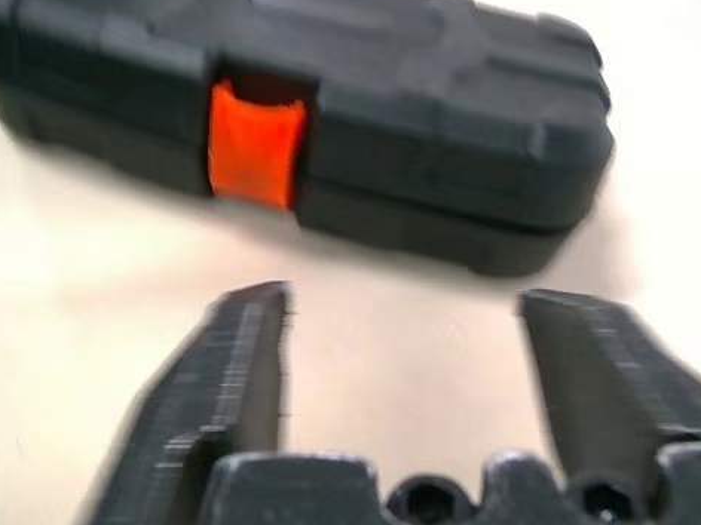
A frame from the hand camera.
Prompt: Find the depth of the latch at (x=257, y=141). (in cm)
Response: About 19.4 cm

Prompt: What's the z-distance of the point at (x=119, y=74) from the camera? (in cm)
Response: About 19.6 cm

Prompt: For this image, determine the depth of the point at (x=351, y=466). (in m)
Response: About 0.063 m

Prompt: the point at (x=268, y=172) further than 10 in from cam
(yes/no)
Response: No

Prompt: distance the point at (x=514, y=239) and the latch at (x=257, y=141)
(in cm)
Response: About 9.3 cm

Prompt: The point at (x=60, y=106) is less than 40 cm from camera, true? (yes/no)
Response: Yes

